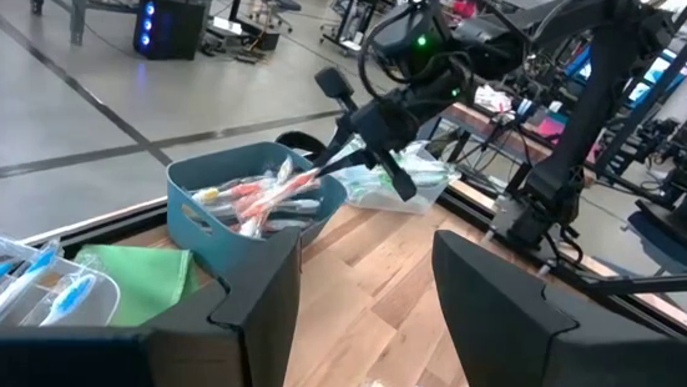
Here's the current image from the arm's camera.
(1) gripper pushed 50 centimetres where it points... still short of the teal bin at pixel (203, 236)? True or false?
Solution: False.
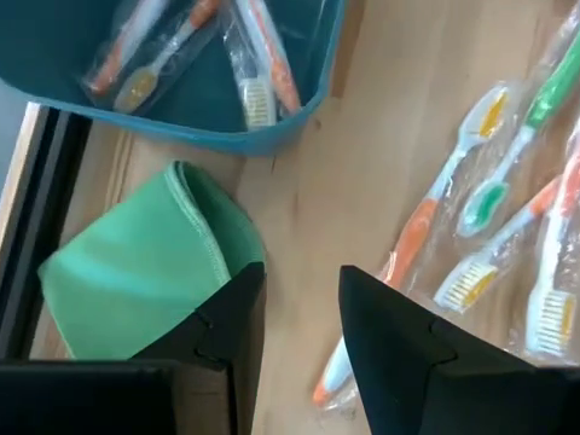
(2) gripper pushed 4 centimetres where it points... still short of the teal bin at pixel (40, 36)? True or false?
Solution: True.
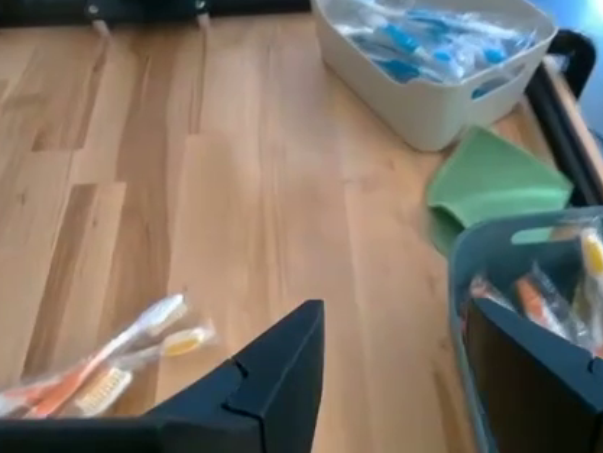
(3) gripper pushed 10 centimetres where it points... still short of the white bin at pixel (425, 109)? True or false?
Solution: True.
